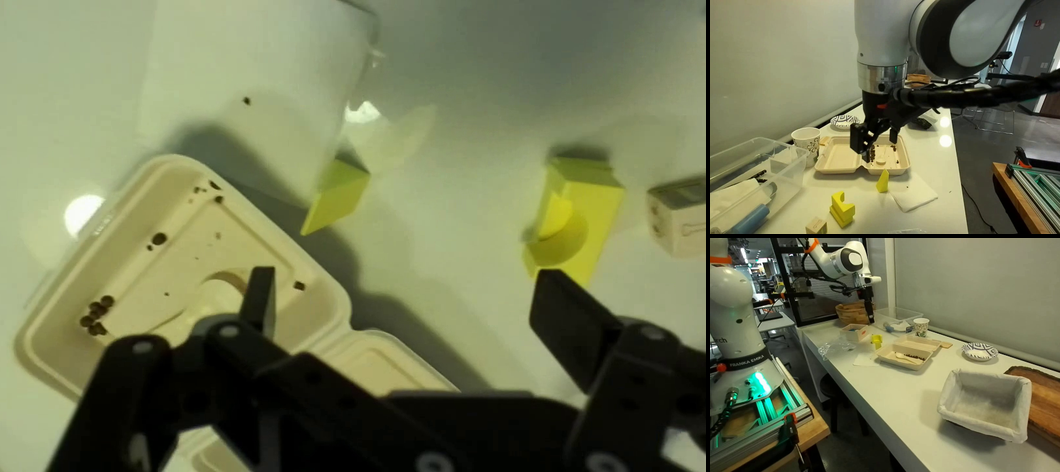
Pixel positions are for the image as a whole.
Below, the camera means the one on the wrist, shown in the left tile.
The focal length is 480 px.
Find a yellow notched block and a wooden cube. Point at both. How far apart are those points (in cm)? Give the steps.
Yellow notched block: at (599, 210), depth ≈ 24.9 cm
Wooden cube: at (693, 219), depth ≈ 25.7 cm
Gap in the image plane ≈ 5.5 cm
Depth gap = 25.7 - 24.9 = 0.8 cm
Total distance = √(gap in the image plane² + depth gap²) = √(5.5² + 0.8²) = 5.6 cm
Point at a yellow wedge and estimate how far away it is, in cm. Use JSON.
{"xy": [340, 198], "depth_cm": 28.3}
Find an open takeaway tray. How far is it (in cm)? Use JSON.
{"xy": [185, 226], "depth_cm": 34.2}
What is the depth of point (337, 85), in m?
0.282
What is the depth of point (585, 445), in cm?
7.3
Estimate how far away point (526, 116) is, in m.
0.274
